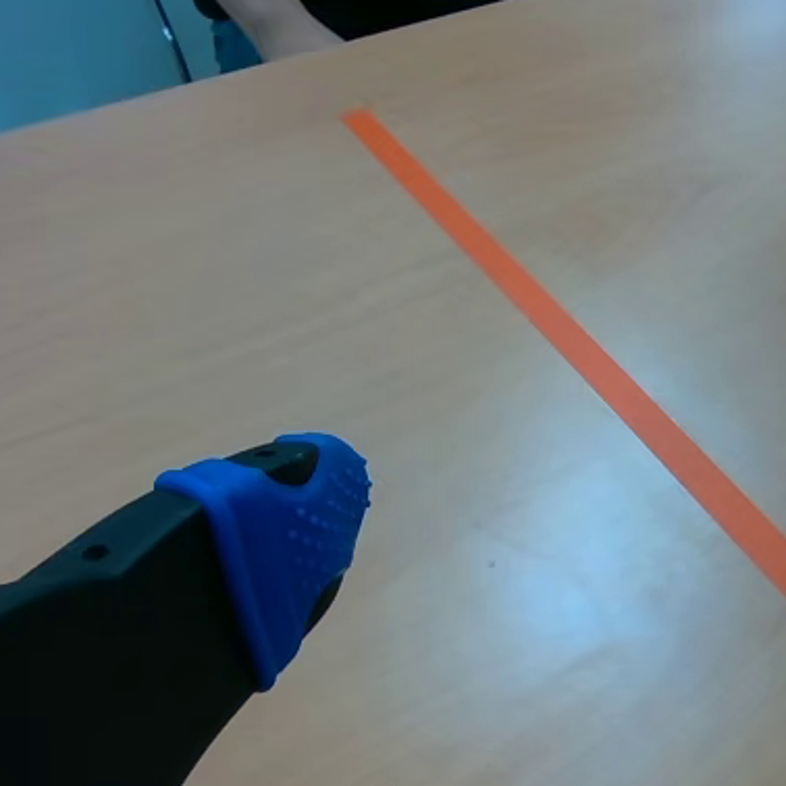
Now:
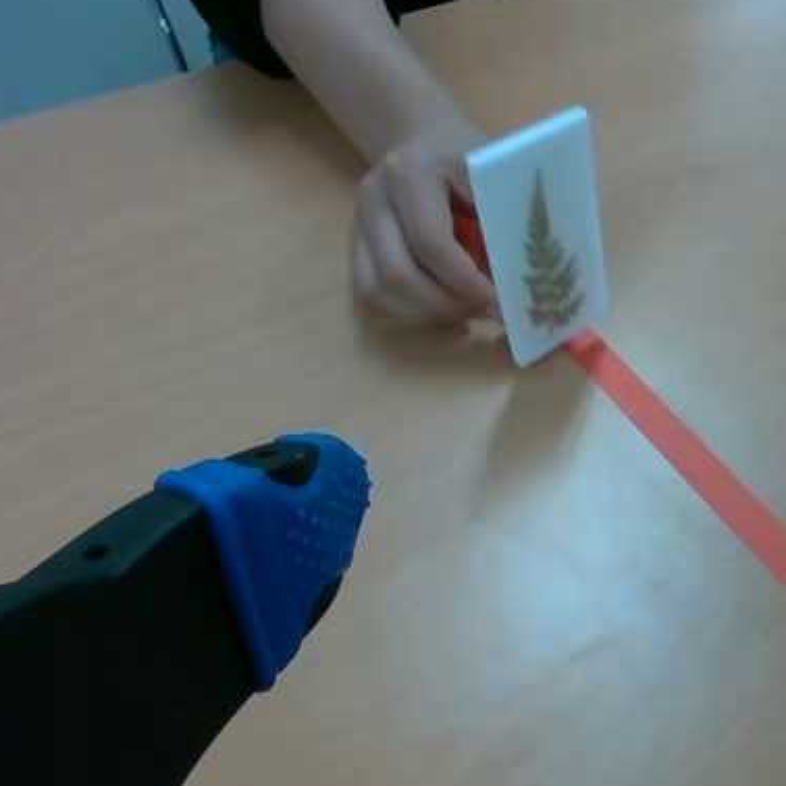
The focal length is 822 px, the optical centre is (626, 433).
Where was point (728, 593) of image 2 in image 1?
[729, 602]
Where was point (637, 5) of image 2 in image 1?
[637, 16]
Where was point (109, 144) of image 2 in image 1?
[112, 153]
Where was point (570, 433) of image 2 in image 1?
[572, 442]
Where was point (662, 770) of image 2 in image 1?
[663, 778]
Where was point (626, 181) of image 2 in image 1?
[627, 192]
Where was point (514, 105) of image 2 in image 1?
[516, 115]
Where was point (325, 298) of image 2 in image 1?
[328, 307]
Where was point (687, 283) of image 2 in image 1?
[687, 293]
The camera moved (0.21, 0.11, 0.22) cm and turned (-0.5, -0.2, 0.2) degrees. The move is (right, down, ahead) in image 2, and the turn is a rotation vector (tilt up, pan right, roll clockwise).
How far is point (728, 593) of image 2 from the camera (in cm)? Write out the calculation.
In image 1: (729, 602)
Lens distortion: small
Corrected for the turn = (729, 602) rotated by (0.5, 0.2, -0.2) degrees = (732, 594)
Parallax in x = 732 − 728 = 4 px, too small to triangulate
Depth ≈ 32.7 cm
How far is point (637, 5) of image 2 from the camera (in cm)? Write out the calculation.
In image 1: (637, 16)
Lens distortion: small
Corrected for the turn = (637, 16) rotated by (0.5, 0.2, -0.2) degrees = (638, 7)
Parallax in y = 7 − 5 = 2 px, too small to triangulate
Depth ≈ 59.4 cm
